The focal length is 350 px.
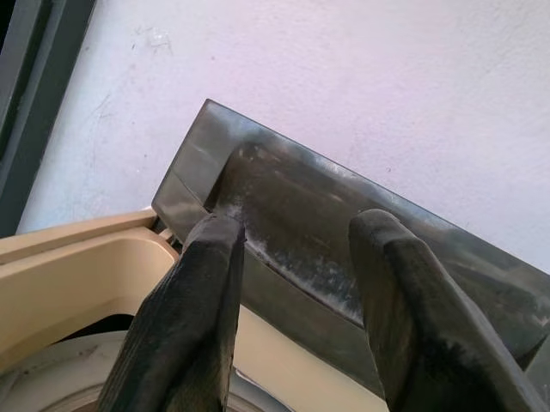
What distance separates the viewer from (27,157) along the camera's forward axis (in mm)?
617

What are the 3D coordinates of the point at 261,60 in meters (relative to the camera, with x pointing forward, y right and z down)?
(0.530, -0.022, -0.217)

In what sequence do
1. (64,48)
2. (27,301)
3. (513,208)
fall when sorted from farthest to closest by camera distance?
1. (64,48)
2. (513,208)
3. (27,301)

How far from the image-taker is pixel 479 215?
46.7 centimetres

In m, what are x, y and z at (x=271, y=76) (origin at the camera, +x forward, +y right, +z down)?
(0.528, -0.007, -0.191)

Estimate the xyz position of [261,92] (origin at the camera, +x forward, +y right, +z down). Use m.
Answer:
(0.534, -0.022, -0.169)

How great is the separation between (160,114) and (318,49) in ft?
0.893

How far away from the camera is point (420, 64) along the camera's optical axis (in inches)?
18.73

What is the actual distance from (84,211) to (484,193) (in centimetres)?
63.5

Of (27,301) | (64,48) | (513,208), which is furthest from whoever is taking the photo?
(64,48)

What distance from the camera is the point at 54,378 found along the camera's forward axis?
27.7cm

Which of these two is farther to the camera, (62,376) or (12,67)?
(12,67)

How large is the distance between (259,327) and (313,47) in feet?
1.297

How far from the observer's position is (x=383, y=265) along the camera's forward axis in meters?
0.075

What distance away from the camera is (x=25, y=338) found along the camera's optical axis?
10.33 inches

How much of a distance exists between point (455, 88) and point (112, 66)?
21.50 inches

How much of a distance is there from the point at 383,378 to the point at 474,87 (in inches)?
19.50

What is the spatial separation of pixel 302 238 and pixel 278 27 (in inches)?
13.90

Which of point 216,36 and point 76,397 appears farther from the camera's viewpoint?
point 216,36

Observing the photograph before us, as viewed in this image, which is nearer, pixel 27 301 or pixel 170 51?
pixel 27 301

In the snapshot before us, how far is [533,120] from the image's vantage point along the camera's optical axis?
1.464 feet

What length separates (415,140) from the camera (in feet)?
1.601

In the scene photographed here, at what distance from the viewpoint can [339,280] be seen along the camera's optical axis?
31.4 centimetres
